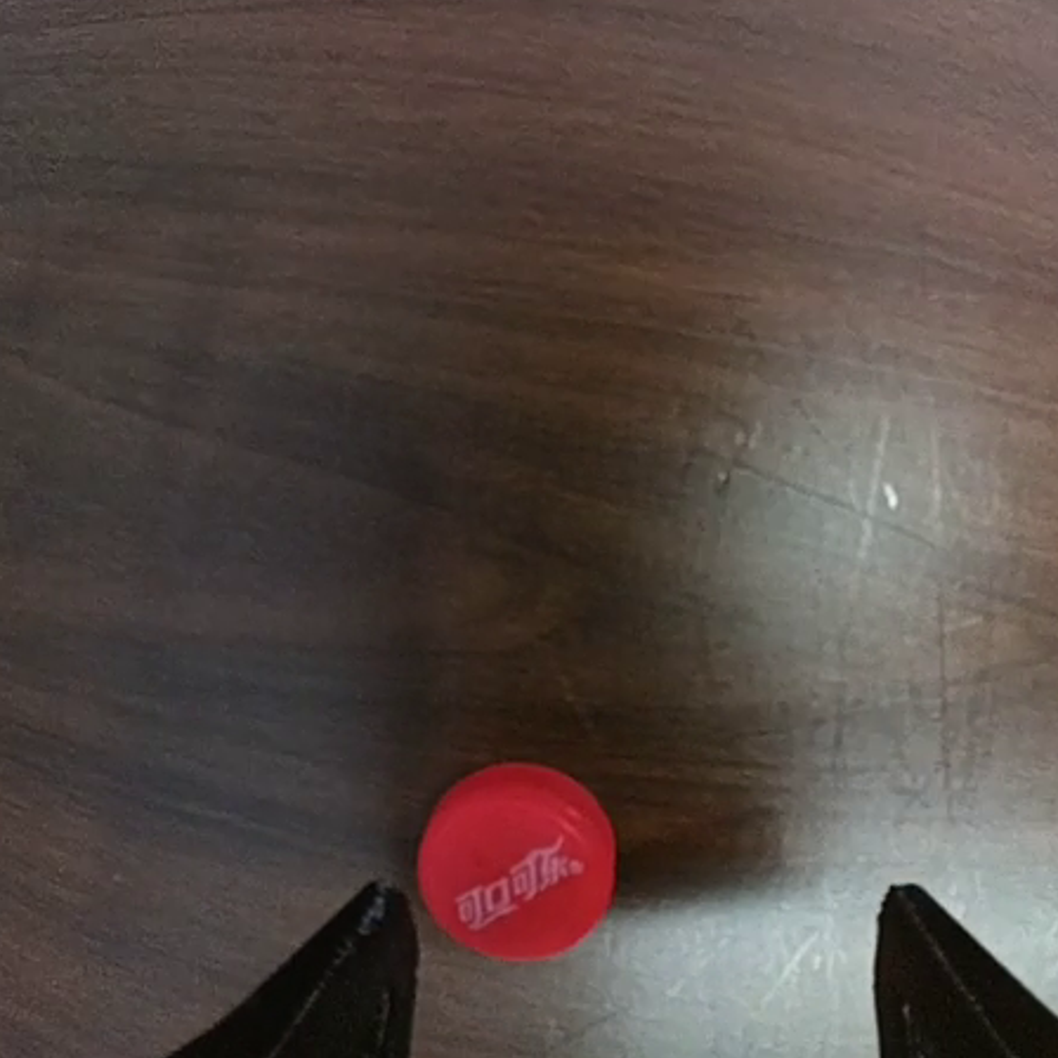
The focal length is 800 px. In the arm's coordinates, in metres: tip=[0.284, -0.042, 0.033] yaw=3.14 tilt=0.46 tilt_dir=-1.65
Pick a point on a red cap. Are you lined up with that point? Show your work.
Red cap: at (518, 863)
Where the gripper would land: (639, 854)
Gap right in the picture ≈ -0.017 m
Gap up in the picture ≈ 0.003 m
Picture right, in the arm's axes = (cos(yaw), sin(yaw)) = (cos(3.14), sin(3.14)) = (-1.000, 0.002)
Picture up, in the arm's axes = (-sin(yaw), cos(yaw)) = (-0.002, -1.000)
Move = gap right × picture right + gap up × picture up = -0.017 × (-1.000, 0.002) + 0.003 × (-0.002, -1.000) = (0.017, -0.003) m
New position = tip + move = (0.284, -0.042) + (0.017, -0.003) = (0.301, -0.045) m
Length of the move = √(0.017² + (-0.003)²) = 0.017 m
Lined up (within 0.02 m)? 0.017 < 0.02, so yes
